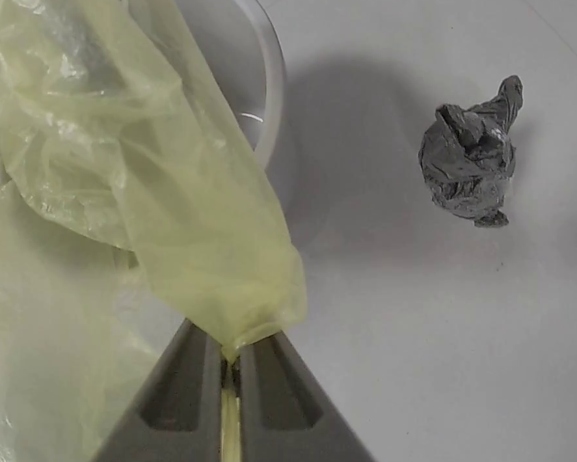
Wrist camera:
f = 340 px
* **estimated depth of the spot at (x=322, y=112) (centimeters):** 39.8
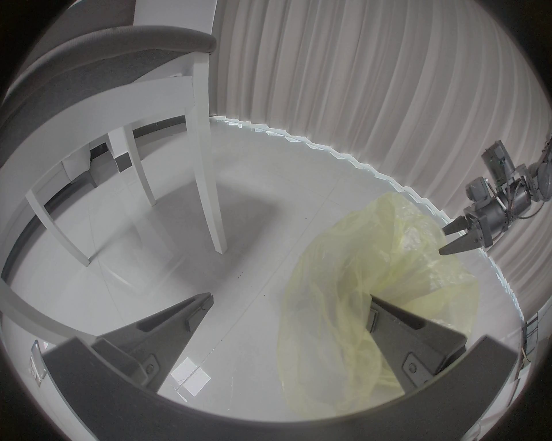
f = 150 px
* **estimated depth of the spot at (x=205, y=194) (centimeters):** 25.4
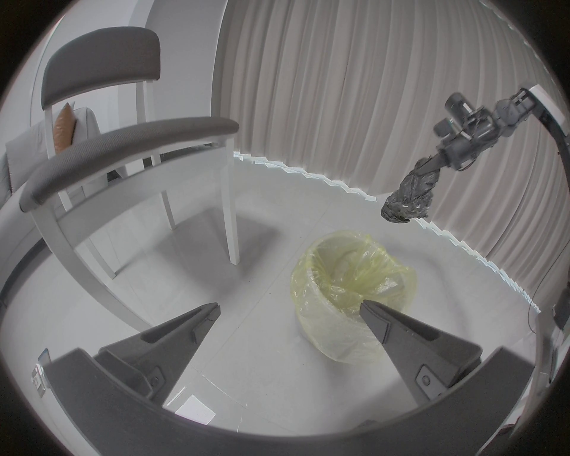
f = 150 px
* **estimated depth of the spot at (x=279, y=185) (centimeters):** 113.6
